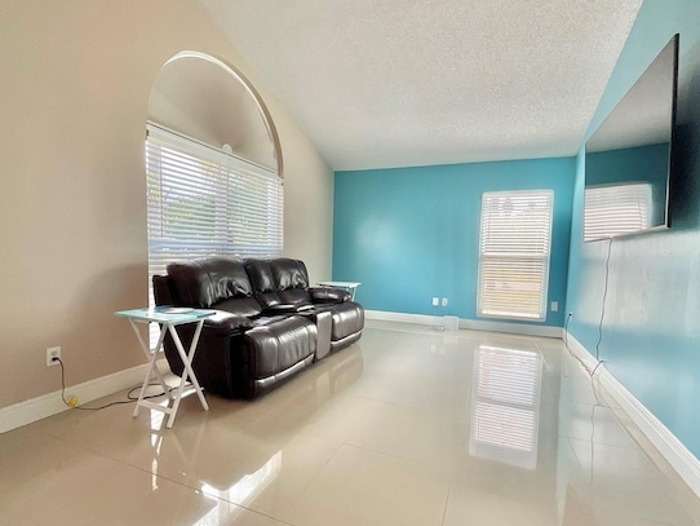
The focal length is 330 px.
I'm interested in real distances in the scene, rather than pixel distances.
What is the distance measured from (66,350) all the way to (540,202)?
506 centimetres

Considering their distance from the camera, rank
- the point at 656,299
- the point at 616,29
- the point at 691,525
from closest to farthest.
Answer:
the point at 691,525
the point at 656,299
the point at 616,29

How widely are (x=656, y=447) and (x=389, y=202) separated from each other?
4140 mm

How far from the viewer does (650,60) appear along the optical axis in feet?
7.04

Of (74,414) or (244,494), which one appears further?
(74,414)

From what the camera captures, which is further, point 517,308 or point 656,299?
point 517,308

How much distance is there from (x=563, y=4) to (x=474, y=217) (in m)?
2.54

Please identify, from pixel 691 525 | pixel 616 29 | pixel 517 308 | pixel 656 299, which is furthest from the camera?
pixel 517 308

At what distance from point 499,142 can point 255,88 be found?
2954 millimetres

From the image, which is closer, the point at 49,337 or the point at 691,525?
the point at 691,525

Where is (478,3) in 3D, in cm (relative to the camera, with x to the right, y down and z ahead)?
(98, -197, 256)

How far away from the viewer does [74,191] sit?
217 centimetres

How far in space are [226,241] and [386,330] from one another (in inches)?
93.0

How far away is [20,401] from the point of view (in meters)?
1.91

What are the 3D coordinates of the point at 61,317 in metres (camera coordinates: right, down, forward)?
(-1.80, 0.35, 2.11)

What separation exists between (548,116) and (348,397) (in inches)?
140

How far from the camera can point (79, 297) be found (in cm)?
221

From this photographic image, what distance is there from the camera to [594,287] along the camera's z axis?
9.92ft

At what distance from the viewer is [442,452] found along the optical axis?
1639 mm

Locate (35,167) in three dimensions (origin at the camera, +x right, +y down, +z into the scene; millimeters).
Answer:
(-1803, -543, 1986)

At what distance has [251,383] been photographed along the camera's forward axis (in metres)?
2.18

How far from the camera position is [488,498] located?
4.31 ft

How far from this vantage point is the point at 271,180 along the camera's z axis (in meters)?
4.11
